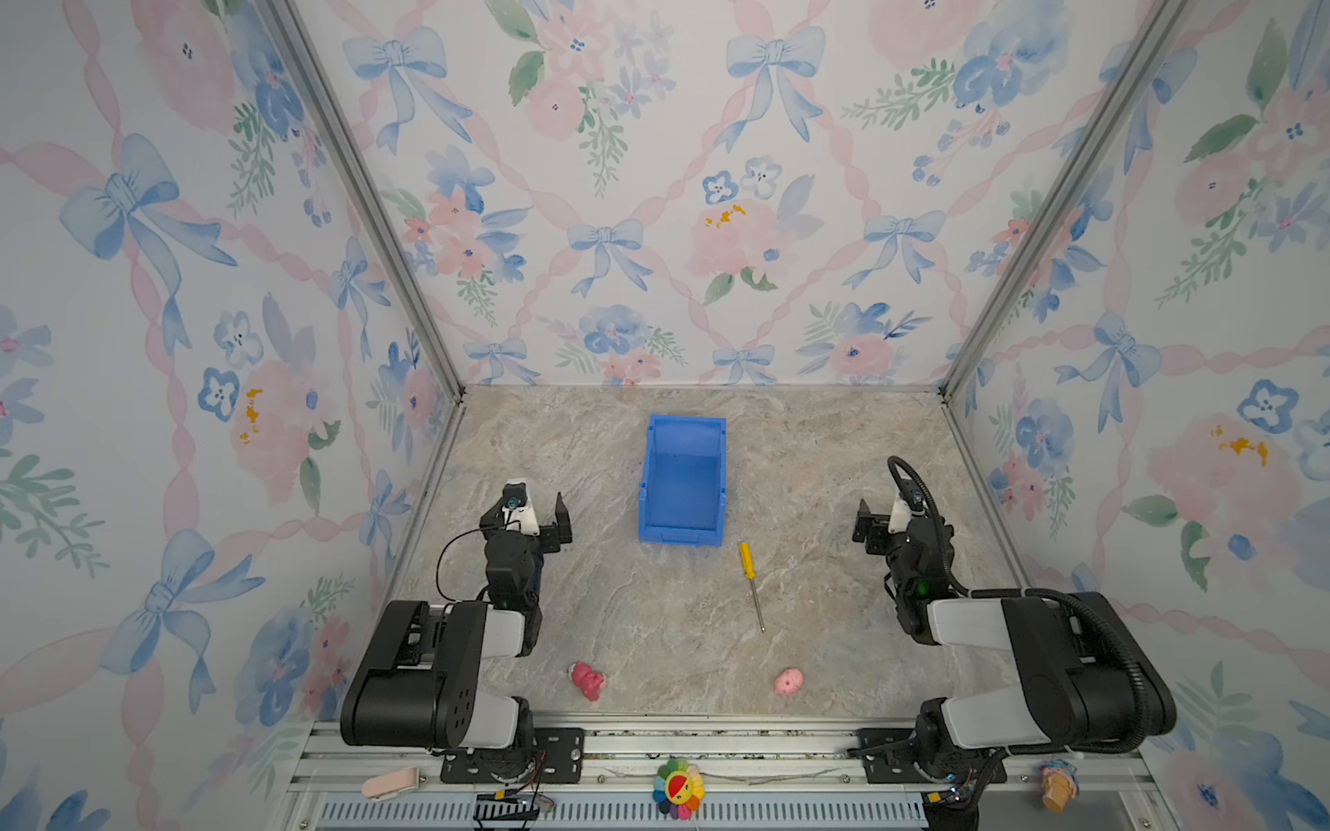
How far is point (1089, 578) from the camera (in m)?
0.85
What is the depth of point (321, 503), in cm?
78.3
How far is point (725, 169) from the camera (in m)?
0.89
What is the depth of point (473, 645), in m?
0.48
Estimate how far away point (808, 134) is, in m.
0.84
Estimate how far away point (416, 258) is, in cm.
99.8
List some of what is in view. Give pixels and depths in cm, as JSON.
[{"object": "blue plastic bin", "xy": [685, 480], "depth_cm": 107.2}, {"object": "colourful flower toy", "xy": [677, 774], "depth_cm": 73.0}, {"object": "dark pink toy", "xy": [591, 683], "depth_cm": 79.0}]
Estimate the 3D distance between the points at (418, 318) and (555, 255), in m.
0.32
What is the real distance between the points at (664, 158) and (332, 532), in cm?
81.8
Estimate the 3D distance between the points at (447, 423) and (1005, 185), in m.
1.22
